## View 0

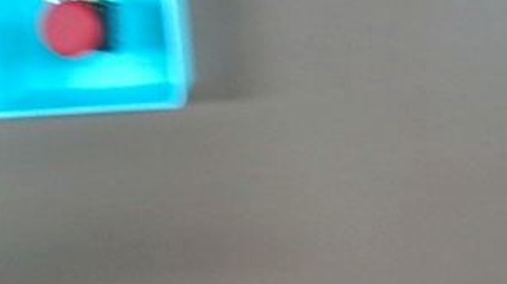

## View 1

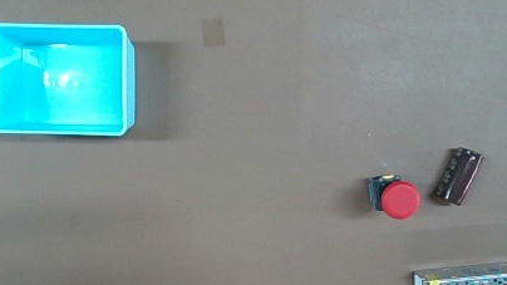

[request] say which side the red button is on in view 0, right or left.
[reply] left
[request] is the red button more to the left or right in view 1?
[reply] right
